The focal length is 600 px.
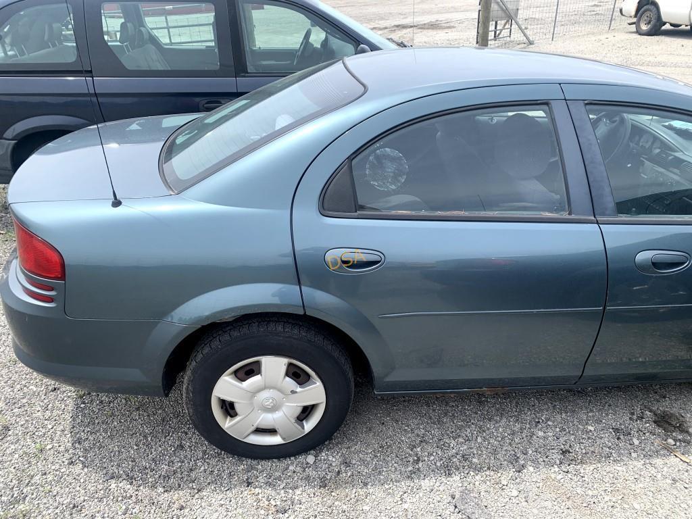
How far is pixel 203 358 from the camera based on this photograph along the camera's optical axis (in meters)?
2.31

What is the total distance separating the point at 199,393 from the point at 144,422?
55cm

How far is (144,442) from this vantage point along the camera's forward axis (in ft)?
8.67

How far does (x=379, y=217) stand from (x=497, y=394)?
1.25 m

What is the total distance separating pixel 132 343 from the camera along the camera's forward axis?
7.49 ft

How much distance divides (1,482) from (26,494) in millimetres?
134

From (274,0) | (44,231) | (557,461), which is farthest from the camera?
(274,0)

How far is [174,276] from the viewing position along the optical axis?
2.16m

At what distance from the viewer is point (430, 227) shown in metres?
2.26

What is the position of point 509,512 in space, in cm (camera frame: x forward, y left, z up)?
(233, -64, -99)

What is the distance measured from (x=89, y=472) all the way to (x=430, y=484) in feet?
4.64

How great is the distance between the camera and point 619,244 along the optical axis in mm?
2326

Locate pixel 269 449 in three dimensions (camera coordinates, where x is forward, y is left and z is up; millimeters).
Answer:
(2541, 326, -805)

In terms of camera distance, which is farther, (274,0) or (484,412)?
(274,0)

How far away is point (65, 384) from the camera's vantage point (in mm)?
2412

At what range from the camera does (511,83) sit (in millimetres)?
2361

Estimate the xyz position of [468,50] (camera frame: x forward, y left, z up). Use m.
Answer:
(2.94, -0.60, 1.03)

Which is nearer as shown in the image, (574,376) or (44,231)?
(44,231)

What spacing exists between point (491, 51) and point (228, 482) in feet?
7.57

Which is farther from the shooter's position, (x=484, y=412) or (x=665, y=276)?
(x=484, y=412)

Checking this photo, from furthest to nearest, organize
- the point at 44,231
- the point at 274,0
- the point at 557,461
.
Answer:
the point at 274,0 > the point at 557,461 > the point at 44,231

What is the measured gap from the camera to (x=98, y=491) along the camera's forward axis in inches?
94.6

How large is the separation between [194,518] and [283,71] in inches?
128
